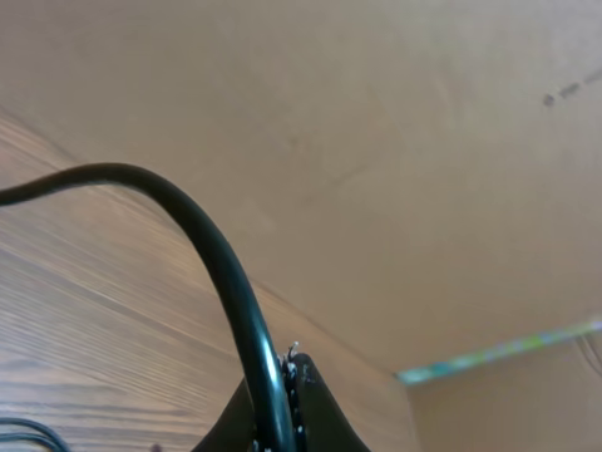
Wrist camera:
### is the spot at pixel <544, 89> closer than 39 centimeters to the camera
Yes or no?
no

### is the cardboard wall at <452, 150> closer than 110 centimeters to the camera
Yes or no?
yes

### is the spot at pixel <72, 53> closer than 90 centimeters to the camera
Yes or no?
yes

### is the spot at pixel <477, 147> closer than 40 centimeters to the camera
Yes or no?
no

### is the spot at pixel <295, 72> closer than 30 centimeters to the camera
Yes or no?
no

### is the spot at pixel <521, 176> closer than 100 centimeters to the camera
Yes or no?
yes

